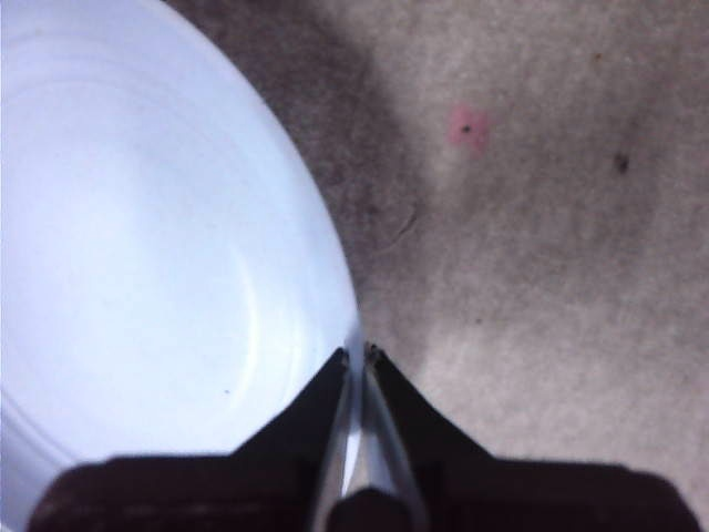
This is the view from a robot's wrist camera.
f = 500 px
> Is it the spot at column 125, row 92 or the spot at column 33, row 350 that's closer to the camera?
The spot at column 125, row 92
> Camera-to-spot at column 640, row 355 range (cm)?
13.3 cm
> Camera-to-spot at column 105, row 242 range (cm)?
15.8 cm
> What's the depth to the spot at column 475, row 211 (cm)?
13.3 cm
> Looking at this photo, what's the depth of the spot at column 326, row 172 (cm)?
14.1 cm
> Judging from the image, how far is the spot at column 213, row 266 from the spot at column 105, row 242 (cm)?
3.7 cm
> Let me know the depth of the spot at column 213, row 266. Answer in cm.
15.2 cm
